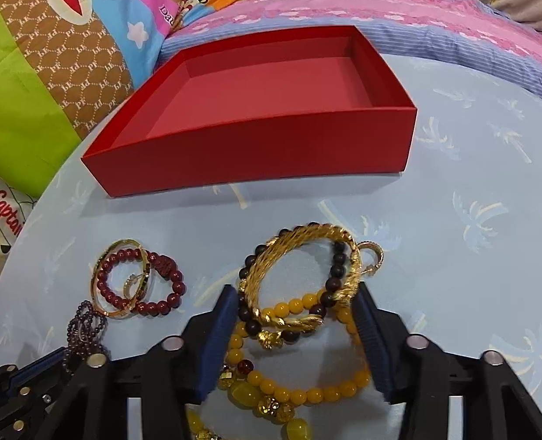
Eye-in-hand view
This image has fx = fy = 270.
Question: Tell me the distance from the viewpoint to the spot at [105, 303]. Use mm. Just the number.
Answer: 151

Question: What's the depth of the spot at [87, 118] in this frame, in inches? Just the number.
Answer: 12.6

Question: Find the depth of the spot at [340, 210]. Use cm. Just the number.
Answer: 15.9

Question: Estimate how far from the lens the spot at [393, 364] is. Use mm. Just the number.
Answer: 63

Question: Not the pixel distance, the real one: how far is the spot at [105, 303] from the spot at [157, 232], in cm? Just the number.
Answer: 6.3

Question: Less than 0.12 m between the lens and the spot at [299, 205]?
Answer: No.

